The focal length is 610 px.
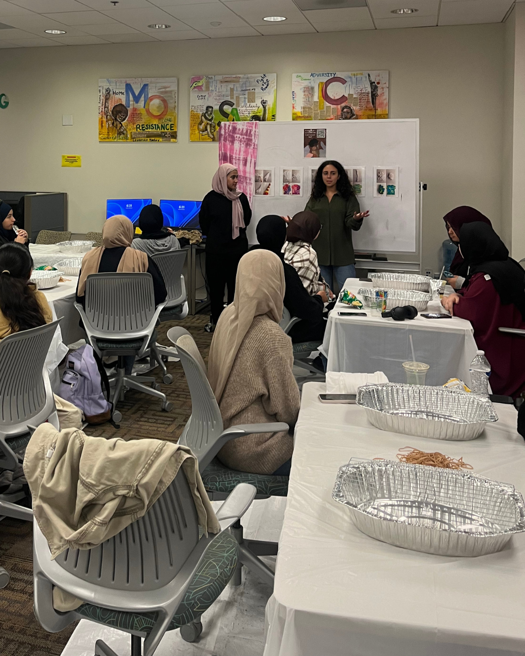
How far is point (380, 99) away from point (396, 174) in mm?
1321

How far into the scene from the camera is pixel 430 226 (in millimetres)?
6453

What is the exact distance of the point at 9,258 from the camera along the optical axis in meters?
2.69

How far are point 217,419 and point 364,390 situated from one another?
48cm

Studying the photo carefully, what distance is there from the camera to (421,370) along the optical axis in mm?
2154

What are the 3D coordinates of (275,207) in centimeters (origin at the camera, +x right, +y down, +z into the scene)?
(13, -114, 576)

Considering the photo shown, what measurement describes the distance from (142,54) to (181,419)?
4952 millimetres

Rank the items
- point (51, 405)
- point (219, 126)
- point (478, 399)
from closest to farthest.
point (478, 399) < point (51, 405) < point (219, 126)

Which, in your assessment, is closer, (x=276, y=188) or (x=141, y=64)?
(x=276, y=188)

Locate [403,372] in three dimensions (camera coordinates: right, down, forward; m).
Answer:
(0.77, 0.24, 3.33)

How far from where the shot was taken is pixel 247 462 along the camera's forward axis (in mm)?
2053

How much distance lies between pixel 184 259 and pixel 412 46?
138 inches

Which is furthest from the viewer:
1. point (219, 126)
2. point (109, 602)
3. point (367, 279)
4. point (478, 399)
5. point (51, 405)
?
point (219, 126)

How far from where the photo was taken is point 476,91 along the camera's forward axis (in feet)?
19.9

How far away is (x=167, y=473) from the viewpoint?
1.19 meters

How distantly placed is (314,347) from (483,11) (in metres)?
3.73

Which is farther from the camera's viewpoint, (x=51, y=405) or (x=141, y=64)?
(x=141, y=64)

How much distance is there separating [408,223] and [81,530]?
4727 millimetres

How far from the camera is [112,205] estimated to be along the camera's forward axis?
7.23 m

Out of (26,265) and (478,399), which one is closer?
(478,399)

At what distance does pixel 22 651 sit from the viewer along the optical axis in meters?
1.86

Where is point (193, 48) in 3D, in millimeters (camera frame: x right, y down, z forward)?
(-766, -3089, 6766)

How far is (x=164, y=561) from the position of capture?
1300 mm
